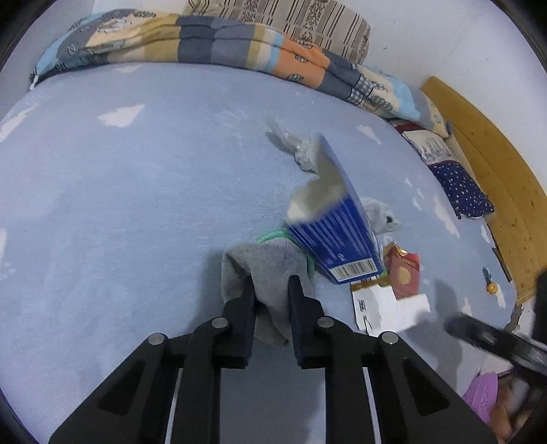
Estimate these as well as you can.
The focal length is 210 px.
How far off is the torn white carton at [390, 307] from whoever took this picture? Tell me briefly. Estimated at 167 mm.
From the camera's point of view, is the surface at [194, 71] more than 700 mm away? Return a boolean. false
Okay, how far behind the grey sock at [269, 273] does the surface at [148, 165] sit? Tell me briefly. 83 mm more distance.
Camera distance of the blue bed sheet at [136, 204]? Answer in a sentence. It's roughly 167 mm from the lens.
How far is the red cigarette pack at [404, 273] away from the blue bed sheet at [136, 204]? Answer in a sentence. That's roughly 292 mm.
